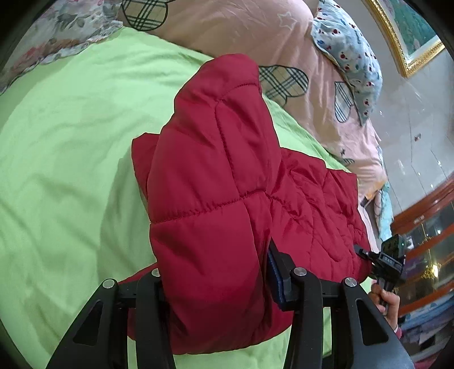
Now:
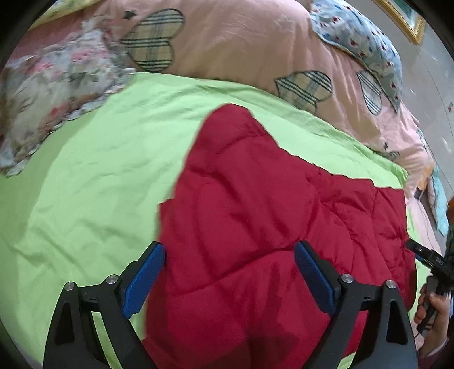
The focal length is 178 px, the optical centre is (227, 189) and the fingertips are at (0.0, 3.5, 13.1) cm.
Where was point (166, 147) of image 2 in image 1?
[135, 107]
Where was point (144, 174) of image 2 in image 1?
[108, 130]
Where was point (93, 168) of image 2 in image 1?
[55, 117]
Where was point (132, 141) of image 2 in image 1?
[101, 95]
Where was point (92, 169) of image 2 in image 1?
[54, 118]
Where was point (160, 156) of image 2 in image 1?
[127, 115]
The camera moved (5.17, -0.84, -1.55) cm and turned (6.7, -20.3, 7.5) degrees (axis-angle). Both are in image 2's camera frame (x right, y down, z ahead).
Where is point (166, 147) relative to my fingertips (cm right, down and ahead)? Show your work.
Same point in image 1: (135, 107)
Lens distortion: too large to triangulate
Depth by eye ≈ 29.7 cm
Right of the camera ≈ -10.7 cm
Down from the camera ≈ -7.4 cm
From the fingertips = (right, down, depth) − fingertips = (-10.7, -7.4, 29.7) − (0.0, 3.5, 13.1) = (-10.7, -10.9, 16.6) cm
Between the fingers? no
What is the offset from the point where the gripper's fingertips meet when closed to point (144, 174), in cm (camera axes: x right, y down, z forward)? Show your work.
Same point in image 1: (108, 130)
Lens distortion: too large to triangulate
Depth by eye ≈ 25.7 cm
Right of the camera ≈ -12.9 cm
Down from the camera ≈ -2.4 cm
From the fingertips = (right, down, depth) − fingertips = (-12.9, -2.4, 25.7) − (0.0, 3.5, 13.1) = (-12.9, -5.9, 12.6) cm
Between the fingers? no
